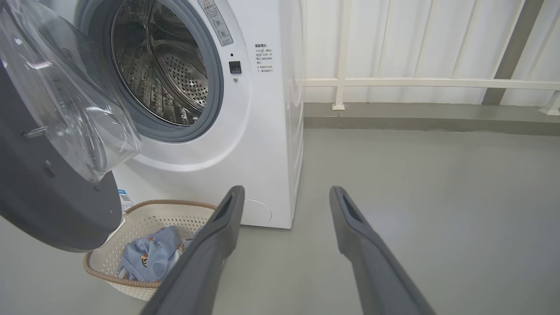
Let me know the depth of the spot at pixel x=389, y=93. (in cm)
Roughly 128.1 centimeters
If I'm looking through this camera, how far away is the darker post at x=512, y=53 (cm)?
Roughly 100.5 centimeters
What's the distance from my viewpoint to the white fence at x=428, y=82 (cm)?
Roughly 107.2 centimeters
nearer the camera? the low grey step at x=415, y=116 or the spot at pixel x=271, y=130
The spot at pixel x=271, y=130
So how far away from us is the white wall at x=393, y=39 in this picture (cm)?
Roughly 107.2 centimeters
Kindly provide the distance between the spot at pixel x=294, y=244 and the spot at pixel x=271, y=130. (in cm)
Roughly 33.2 centimeters
